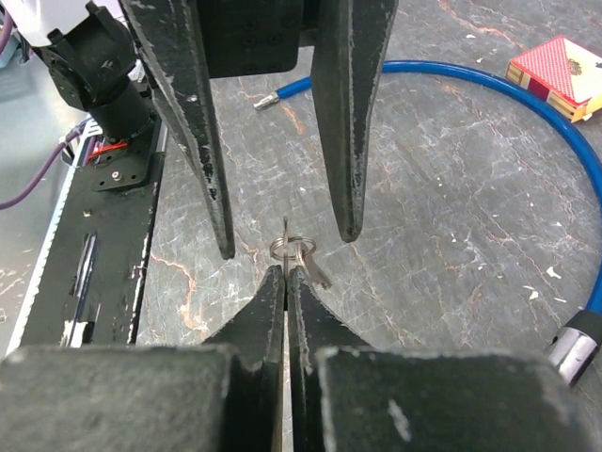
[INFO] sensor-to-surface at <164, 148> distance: 49cm
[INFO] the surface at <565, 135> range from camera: 38cm
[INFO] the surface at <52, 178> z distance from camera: 50cm
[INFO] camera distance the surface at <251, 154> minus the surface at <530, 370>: 42cm
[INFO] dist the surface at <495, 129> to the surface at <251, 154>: 25cm
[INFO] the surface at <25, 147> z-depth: 54cm
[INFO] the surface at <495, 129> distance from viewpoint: 41cm
